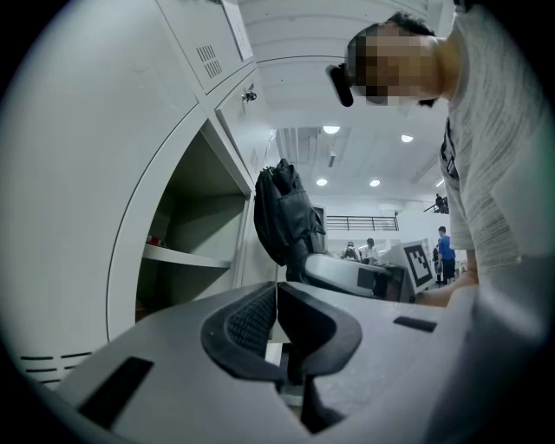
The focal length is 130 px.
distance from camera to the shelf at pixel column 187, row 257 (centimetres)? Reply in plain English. Looking through the camera, the shelf at pixel column 187, row 257 is about 21.5 cm away.
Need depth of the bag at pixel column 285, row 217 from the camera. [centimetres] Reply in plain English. The bag at pixel column 285, row 217 has a depth from the camera of 15.0 cm.
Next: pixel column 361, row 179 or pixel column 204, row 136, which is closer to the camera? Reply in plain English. Of pixel column 204, row 136 and pixel column 361, row 179, the one nearer the lens is pixel column 204, row 136.
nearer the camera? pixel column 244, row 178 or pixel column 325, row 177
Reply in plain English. When pixel column 244, row 178 and pixel column 325, row 177 are compared by distance to the camera, the closer is pixel column 244, row 178.
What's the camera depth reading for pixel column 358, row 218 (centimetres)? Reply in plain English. In camera coordinates, pixel column 358, row 218 has a depth of 633.5 cm.
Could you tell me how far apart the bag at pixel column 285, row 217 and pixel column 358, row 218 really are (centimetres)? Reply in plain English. Going straight from the bag at pixel column 285, row 217 to pixel column 358, row 218 covers 754.3 cm.
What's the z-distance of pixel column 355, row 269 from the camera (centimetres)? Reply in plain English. By my estimate, pixel column 355, row 269 is 11.9 cm from the camera.
